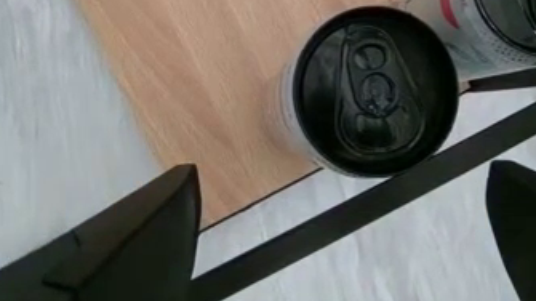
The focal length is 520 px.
Question: Which direction must the black-topped can at pixel (365, 98) be moved, horizontally, to be centred in the photograph?
Answer: Left

Question: Robot gripper fingers open to 7 centimetres: is the black-topped can at pixel (365, 98) narrow enough to fit between them? Reply YES or NO.
Answer: YES

